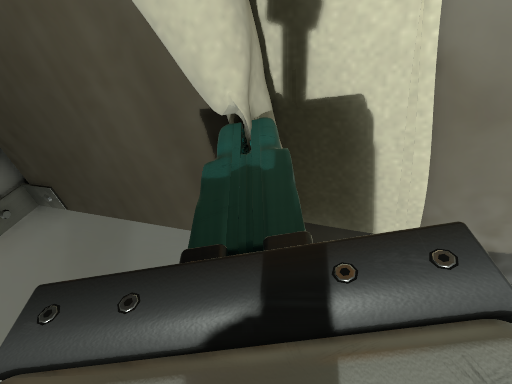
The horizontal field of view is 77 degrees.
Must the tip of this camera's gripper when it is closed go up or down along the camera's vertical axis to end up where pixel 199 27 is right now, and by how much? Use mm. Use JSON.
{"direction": "up", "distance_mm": 39}

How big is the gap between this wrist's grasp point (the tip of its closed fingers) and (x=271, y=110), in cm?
2.0

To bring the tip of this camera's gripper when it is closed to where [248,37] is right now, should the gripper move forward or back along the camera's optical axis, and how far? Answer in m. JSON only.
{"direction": "back", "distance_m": 0.025}

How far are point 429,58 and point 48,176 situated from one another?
40.1cm

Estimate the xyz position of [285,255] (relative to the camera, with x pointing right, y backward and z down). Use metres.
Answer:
(0.006, -0.067, 0.013)

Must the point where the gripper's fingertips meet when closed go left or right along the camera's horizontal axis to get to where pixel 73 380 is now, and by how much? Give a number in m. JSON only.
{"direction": "left", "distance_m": 0.029}

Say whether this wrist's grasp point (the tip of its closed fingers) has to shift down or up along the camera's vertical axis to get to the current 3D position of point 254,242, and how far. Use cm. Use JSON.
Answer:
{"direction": "down", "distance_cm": 3.4}

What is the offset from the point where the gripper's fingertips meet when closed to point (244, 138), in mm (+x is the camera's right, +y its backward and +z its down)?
(-3, 13, -2)

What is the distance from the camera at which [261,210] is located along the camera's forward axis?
0.10 m

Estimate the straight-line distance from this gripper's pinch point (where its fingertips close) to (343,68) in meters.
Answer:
0.07

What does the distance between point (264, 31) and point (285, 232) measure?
13.1cm

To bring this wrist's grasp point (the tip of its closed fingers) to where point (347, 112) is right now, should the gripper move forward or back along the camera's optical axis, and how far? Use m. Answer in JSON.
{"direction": "forward", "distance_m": 0.032}

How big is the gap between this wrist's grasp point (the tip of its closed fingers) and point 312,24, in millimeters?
70

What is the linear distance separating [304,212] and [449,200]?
0.314 feet

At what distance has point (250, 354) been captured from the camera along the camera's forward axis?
0.05 metres

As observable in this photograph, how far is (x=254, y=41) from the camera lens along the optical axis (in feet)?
0.45

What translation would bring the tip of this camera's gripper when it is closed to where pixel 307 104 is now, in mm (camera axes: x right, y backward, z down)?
(32, -39, -31)

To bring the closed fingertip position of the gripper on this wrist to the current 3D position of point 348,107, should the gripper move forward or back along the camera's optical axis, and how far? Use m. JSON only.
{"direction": "forward", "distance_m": 0.030}

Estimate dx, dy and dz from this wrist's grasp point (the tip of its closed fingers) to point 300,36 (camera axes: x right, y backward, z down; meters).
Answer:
(0.025, -0.016, -0.060)

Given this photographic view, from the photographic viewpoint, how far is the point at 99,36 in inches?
8.71
